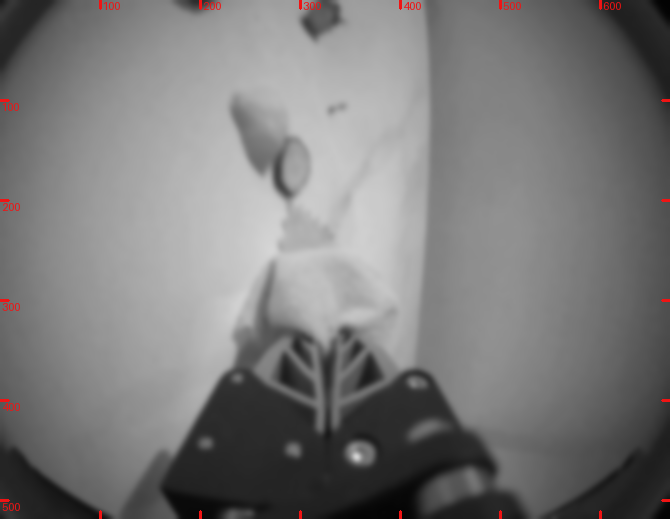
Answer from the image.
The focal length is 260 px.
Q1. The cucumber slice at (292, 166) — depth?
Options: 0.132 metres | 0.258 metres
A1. 0.132 metres

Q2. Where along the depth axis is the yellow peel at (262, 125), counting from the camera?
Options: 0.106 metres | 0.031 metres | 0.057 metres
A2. 0.106 metres

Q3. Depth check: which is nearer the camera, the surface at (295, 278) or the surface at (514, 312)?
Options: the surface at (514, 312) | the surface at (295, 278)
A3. the surface at (295, 278)

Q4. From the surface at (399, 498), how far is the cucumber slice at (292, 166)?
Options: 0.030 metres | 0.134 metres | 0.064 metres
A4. 0.134 metres

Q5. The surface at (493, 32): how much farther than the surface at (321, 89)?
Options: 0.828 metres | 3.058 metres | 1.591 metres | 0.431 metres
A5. 0.431 metres

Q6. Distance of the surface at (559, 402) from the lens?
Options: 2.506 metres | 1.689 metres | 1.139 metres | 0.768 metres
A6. 0.768 metres

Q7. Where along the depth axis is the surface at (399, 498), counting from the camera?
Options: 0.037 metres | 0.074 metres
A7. 0.037 metres

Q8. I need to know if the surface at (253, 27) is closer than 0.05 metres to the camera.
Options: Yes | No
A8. No

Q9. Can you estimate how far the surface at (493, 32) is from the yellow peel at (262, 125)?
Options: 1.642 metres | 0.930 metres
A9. 0.930 metres

